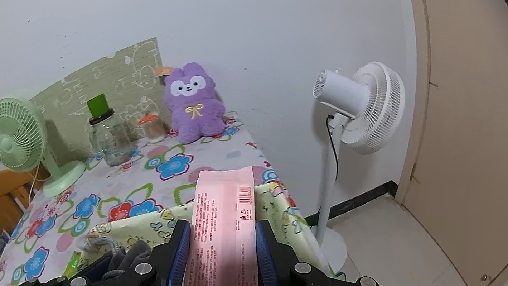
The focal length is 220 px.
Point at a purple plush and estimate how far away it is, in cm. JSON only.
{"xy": [193, 103], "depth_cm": 52.1}
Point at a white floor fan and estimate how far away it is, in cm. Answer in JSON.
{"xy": [368, 103], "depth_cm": 49.8}
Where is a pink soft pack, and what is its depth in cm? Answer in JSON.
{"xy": [221, 275], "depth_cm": 10.9}
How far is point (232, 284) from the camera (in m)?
0.11
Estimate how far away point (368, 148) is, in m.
0.52
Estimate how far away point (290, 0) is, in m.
0.51
